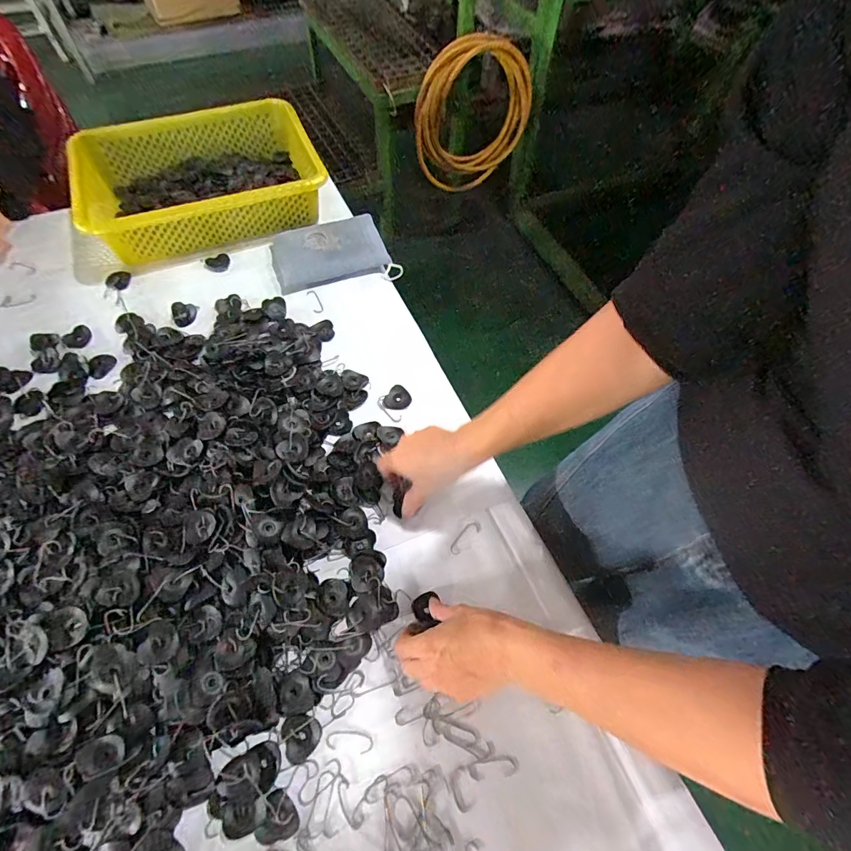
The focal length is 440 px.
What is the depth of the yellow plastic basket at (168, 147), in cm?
71.1
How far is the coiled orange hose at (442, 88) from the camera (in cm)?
132.9
